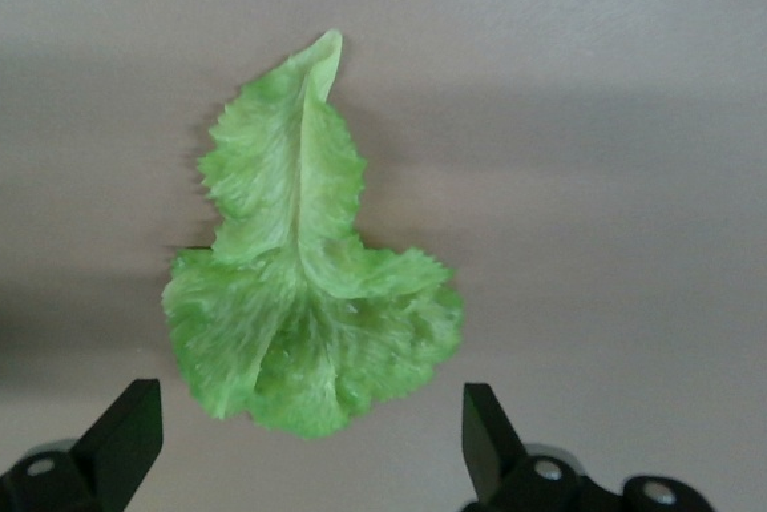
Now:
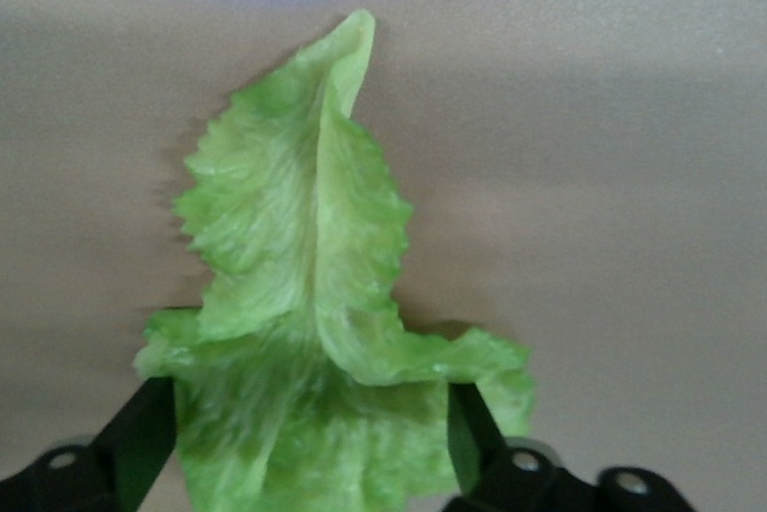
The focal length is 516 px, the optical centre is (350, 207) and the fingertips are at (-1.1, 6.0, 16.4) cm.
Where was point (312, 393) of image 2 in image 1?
[297, 314]
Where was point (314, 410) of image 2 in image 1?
[298, 327]
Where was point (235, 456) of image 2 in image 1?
[238, 358]
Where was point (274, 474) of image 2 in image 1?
[268, 379]
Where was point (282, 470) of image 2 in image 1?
[274, 375]
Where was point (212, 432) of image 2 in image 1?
[220, 339]
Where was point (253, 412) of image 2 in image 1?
[252, 325]
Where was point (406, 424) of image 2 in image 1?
[367, 335]
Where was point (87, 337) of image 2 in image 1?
[127, 269]
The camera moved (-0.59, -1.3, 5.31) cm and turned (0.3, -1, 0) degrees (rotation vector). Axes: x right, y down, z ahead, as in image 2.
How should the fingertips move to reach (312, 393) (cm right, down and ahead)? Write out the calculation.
In image 1: (297, 314)
Lens distortion: small
With the camera's turn undone = (297, 314) rotated by (-0.3, 1, 0) degrees = (306, 317)
Shift in y = 317 - 393 = -76 px
Pixels from centre = 317 - 207 = 110 px
Depth = (focal length * move down - pixels from centre * move ahead) / shift = (516 * (-1.3) - 110 * 5.31) / (-76) = (-670.8 - 584.1) / (-76) = -1254.9 / (-76) = 16.5 cm
Right of the camera = (x - centre x) * depth / focal length = (312 - 350) * 16.5 / 516 = -1.2 cm
Down from the camera = (y - centre y) * depth / focal length = (393 - 207) * 16.5 / 516 = 5.9 cm
Offset = (right, down, depth) - fingertips = (-1.2, 5.9, 16.5) - (-1.1, 6.0, 16.4) = (-0.1, -0.1, 0.1) cm
Between the fingers? yes
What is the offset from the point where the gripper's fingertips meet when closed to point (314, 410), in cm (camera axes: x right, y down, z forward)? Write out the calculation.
In image 1: (298, 327)
Lens distortion: small
With the camera's turn undone = (298, 327) rotated by (-0.3, 1, 0) degrees = (307, 330)
Shift in y = 330 - 410 = -80 px
Pixels from centre = 330 - 207 = 123 px
Depth = (focal length * move down - pixels from centre * move ahead) / shift = (516 * (-1.3) - 123 * 5.31) / (-80) = (-670.8 - 653.13) / (-80) = -1323.93 / (-80) = 16.5 cm
Right of the camera = (x - centre x) * depth / focal length = (314 - 350) * 16.5 / 516 = -1.2 cm
Down from the camera = (y - centre y) * depth / focal length = (410 - 207) * 16.5 / 516 = 6.5 cm
Offset = (right, down, depth) - fingertips = (-1.2, 6.5, 16.5) - (-1.1, 6.0, 16.4) = (-0.1, 0.5, 0.1) cm
Between the fingers? yes
